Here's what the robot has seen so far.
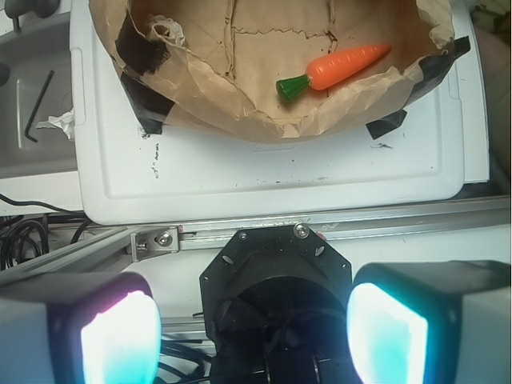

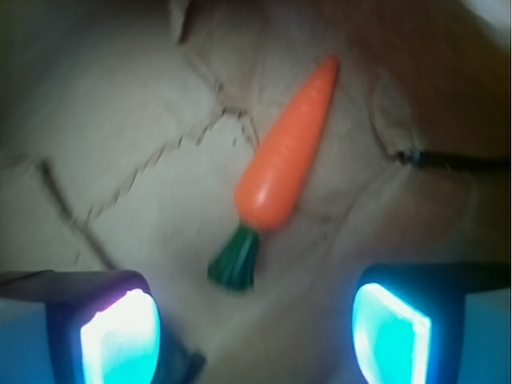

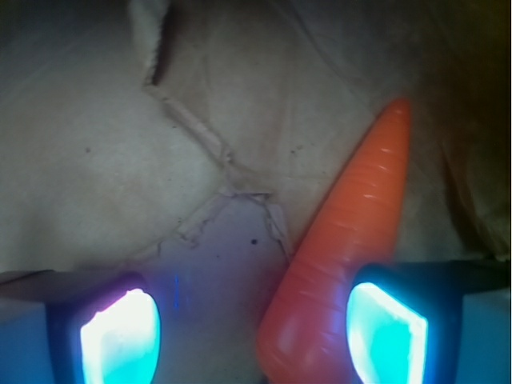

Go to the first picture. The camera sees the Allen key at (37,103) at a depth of 28.8 cm.
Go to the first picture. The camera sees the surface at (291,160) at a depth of 28.1 cm.
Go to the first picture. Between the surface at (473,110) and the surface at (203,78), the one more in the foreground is the surface at (203,78).
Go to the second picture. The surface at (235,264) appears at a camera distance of 12.9 cm.
